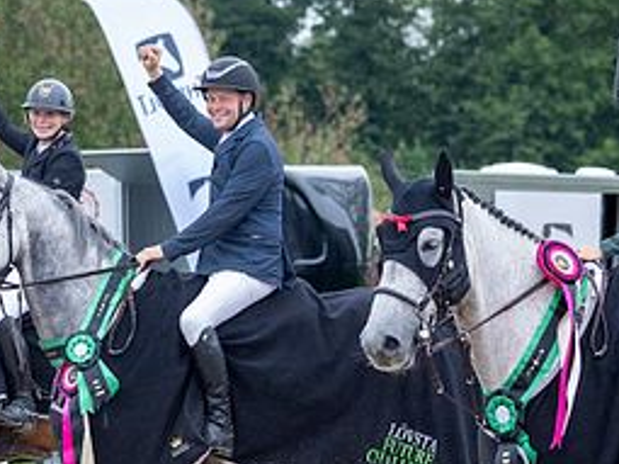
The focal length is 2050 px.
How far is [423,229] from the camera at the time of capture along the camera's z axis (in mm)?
7876

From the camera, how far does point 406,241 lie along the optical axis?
309 inches

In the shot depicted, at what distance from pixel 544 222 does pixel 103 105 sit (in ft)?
55.3

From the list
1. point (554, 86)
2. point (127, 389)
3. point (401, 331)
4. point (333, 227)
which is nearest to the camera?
point (401, 331)

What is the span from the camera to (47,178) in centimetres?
1031

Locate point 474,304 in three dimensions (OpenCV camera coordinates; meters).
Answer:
(0.64, 0.28, 8.13)

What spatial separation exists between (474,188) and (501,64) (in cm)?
2931

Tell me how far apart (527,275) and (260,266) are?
5.76 ft

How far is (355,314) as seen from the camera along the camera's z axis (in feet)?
31.5

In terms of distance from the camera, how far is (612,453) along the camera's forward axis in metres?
8.13

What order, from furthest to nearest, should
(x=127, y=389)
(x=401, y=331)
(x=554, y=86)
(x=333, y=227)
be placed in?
(x=554, y=86), (x=333, y=227), (x=127, y=389), (x=401, y=331)

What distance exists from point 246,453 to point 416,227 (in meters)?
2.08

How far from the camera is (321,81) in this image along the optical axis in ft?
161

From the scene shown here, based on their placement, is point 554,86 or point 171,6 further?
point 554,86

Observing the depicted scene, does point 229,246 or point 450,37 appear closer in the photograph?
point 229,246

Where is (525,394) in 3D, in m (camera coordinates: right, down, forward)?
(0.83, 0.63, 8.10)

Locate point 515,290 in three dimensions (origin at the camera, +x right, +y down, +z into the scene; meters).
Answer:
(0.81, 0.23, 8.19)

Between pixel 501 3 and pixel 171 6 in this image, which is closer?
pixel 171 6

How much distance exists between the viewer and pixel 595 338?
821cm

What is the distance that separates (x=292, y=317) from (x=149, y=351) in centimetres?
70

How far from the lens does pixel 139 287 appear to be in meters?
9.52

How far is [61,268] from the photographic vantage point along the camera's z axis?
9.38 m

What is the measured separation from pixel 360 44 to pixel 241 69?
132ft
